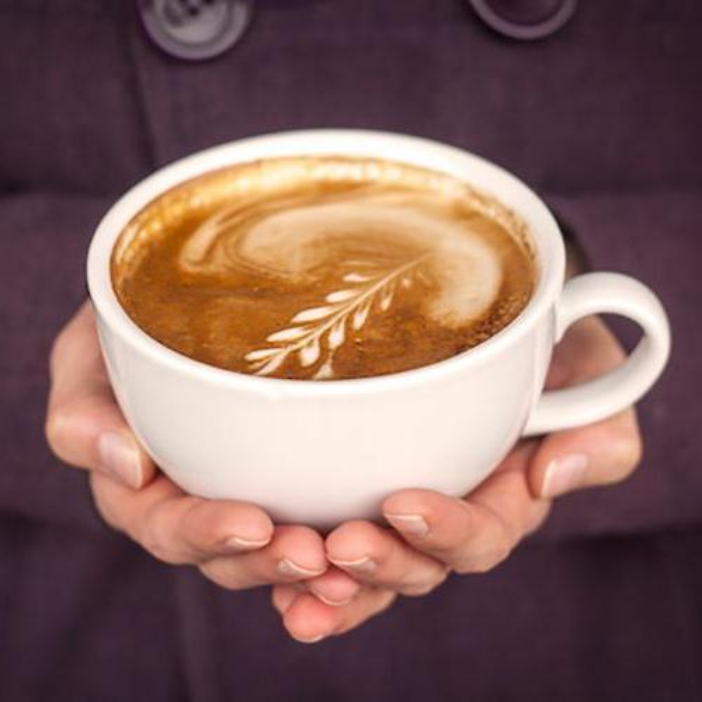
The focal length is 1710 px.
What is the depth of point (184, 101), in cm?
55.4
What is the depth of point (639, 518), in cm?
57.5
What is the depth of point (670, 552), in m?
0.588
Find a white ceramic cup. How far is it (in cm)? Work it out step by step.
Position in the image: (365, 413)
Edges: (117, 392), (669, 341)
Size in pixels = sqrt((669 - 117)**2 + (392 - 341)**2) = 554 px
Actual size ~ 13.3 cm
Distance = focal length * actual size / size in pixels = 1710 * 13.3 / 554 = 41.1 cm
